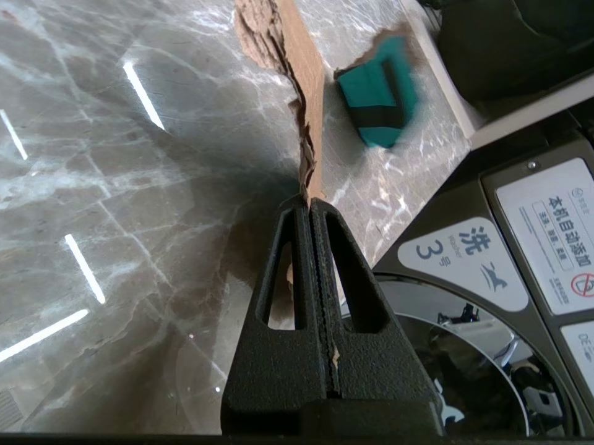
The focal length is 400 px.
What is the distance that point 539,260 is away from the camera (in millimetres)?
536

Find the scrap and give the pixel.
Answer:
(302, 93)

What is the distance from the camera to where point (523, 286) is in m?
0.555

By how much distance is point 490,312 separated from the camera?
588 millimetres

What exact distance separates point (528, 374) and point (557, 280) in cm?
15.7

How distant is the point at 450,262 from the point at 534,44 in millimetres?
313

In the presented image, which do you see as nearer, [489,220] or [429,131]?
[429,131]

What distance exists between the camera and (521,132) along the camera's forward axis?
0.534 metres

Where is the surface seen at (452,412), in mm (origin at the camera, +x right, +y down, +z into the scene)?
(257, 315, 672)

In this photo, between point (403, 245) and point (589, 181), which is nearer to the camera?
point (589, 181)

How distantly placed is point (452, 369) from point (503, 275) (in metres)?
0.196

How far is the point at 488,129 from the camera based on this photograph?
53.1 centimetres

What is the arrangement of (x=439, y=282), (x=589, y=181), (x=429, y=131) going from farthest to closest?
(x=439, y=282)
(x=589, y=181)
(x=429, y=131)

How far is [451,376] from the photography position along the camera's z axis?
2.168 ft

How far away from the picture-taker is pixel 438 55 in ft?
1.960

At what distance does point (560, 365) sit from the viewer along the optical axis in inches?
22.33

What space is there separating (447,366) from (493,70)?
45.9cm

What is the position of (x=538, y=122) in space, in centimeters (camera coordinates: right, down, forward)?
(30.3, -12.6, 52.2)
